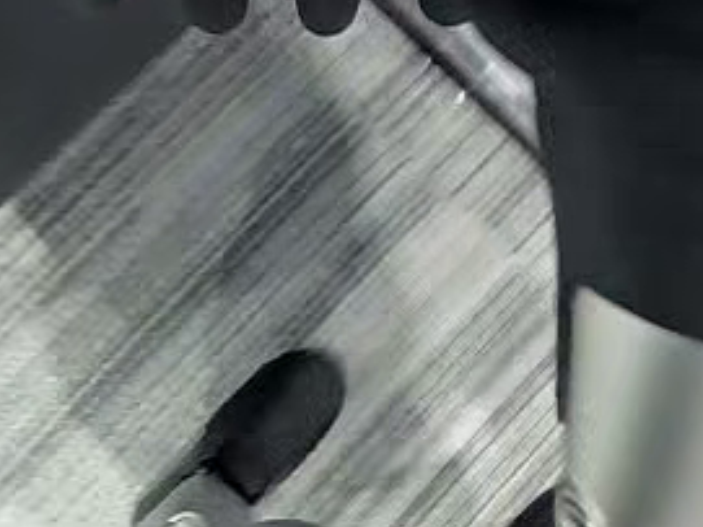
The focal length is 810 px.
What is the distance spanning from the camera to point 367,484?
62.1 cm

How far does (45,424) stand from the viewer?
599 millimetres

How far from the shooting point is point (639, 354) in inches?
3.66

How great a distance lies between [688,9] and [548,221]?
587 mm

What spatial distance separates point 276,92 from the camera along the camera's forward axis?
2.017 ft

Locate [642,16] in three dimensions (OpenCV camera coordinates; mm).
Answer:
(23, -20, 65)

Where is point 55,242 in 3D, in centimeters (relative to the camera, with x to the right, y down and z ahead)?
(-22.0, -1.6, 59.9)

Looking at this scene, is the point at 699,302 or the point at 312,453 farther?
the point at 312,453

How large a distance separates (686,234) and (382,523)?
0.576 meters

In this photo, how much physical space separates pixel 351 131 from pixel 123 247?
7.62 inches

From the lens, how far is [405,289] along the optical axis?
624 millimetres

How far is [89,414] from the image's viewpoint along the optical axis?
0.602 m

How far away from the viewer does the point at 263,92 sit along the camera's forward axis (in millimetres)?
614

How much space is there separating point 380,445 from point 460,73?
11.42 inches

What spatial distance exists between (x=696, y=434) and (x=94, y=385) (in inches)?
22.06

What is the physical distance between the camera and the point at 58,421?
1.968 ft

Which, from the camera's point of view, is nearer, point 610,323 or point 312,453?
point 610,323

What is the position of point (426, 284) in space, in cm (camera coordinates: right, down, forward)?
(5.7, 1.5, 62.6)

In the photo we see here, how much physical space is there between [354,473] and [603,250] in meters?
0.556

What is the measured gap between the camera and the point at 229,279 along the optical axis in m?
0.611

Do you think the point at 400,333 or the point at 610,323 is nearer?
the point at 610,323
